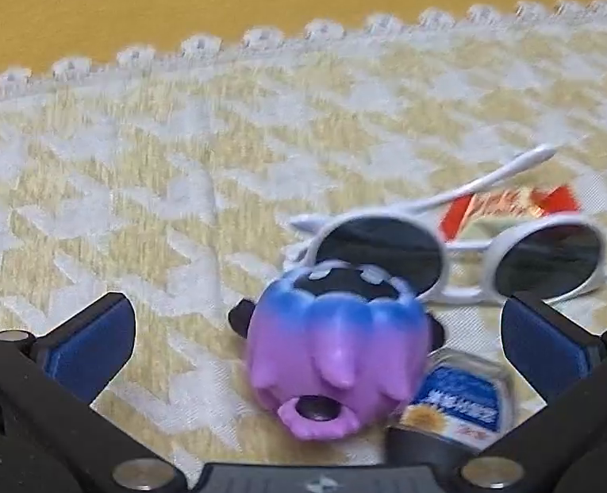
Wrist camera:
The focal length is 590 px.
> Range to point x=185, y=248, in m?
0.223 m
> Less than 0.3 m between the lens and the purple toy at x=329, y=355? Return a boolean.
true
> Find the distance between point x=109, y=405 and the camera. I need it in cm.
18.3 cm
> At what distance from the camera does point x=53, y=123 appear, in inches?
10.2 in
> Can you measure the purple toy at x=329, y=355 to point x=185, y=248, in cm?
9.1 cm
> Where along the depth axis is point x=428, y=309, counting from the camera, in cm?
21.3 cm
